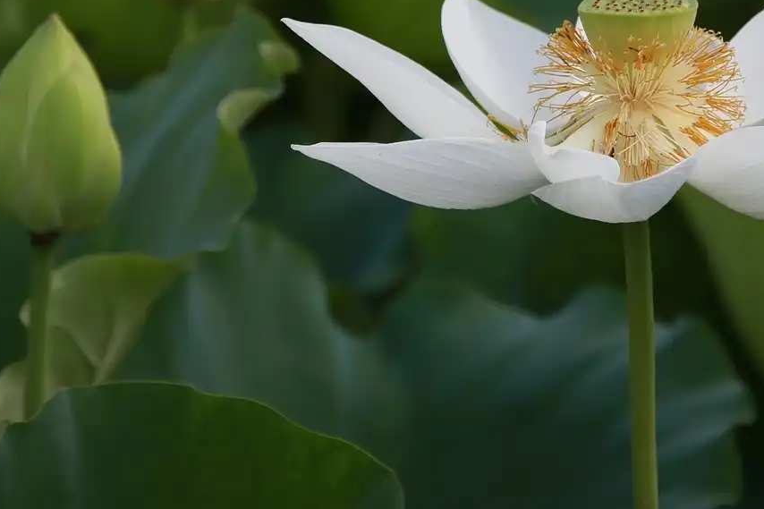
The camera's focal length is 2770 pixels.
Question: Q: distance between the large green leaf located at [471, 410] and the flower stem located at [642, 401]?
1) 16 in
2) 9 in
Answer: 2)

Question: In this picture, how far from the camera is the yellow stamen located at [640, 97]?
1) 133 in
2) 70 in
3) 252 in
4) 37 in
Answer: 4)

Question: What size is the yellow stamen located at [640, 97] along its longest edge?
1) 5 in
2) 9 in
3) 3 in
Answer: 3)

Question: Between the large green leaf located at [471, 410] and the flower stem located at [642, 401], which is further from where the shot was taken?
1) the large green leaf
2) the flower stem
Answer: 1)

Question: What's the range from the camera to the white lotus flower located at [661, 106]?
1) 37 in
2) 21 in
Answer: 1)

